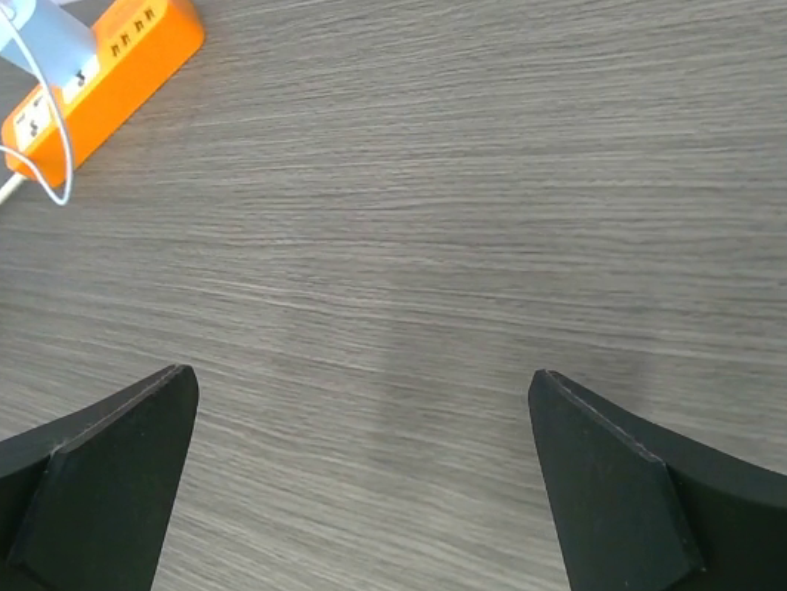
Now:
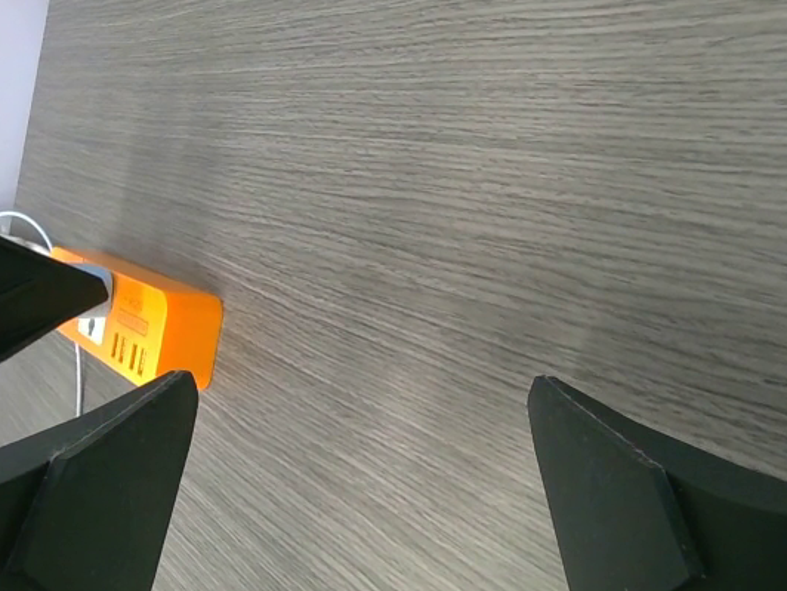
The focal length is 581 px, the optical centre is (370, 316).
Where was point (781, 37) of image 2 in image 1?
[735, 66]
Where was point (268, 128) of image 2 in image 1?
[288, 163]
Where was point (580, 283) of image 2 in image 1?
[620, 242]
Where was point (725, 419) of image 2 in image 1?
[756, 316]
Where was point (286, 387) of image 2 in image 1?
[330, 386]
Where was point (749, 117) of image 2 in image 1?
[725, 115]
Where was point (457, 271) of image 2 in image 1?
[507, 251]
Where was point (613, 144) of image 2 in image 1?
[627, 142]
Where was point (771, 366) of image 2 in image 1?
[780, 272]
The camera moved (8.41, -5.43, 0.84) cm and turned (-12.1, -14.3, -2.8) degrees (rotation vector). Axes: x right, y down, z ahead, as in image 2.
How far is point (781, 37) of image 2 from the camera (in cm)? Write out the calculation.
Match in image 1: (735, 66)
Lens distortion: small
Without the rotation = (735, 66) rotated by (12.1, 14.3, 2.8) degrees = (1086, -158)
Disparity in x = 1086 - 781 = 305 px
Pixels from centre = 1086 - 370 = 716 px
Depth = (focal length * move right - pixels from centre * move ahead) / disparity = (581 * 8.41 - 716 * 0.84) / 305 = (4886.21 - 601.44) / 305 = 4284.77 / 305 = 14.0 cm
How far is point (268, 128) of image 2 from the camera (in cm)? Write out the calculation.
Match in image 1: (288, 163)
Lens distortion: small
Without the rotation = (288, 163) rotated by (12.1, 14.3, 2.8) degrees = (445, 21)
Disparity in x = 445 - 268 = 177 px
Pixels from centre = 445 - 370 = 75 px
Depth = (focal length * move right - pixels from centre * move ahead) / disparity = (581 * 8.41 - 75 * 0.84) / 177 = (4886.21 - 63) / 177 = 4823.21 / 177 = 27.2 cm
